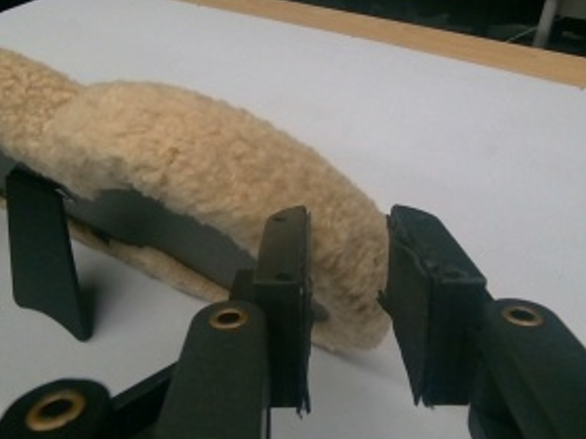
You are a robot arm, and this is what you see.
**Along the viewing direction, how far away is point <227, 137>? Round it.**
0.14m

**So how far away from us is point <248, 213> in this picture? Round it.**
0.13m

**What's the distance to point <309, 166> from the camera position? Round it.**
0.13m

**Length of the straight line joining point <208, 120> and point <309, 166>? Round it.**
0.03m

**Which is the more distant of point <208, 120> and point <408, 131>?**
Point <408, 131>

